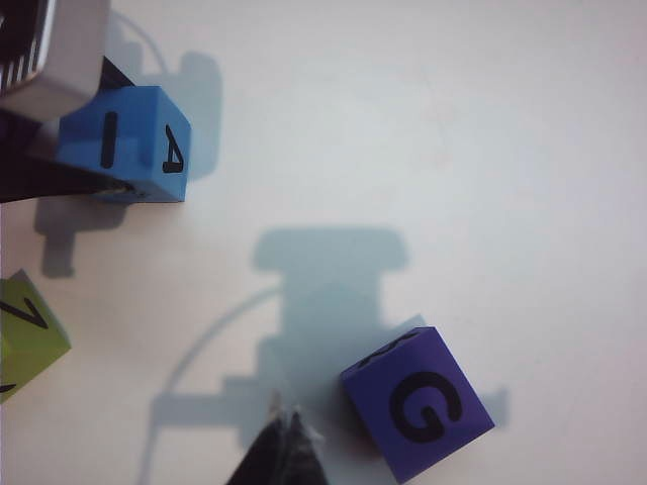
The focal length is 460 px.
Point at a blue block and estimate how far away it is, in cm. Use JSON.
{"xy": [419, 406], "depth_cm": 20.8}
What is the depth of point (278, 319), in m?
0.266
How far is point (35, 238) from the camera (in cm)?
27.8
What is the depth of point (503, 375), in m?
0.258
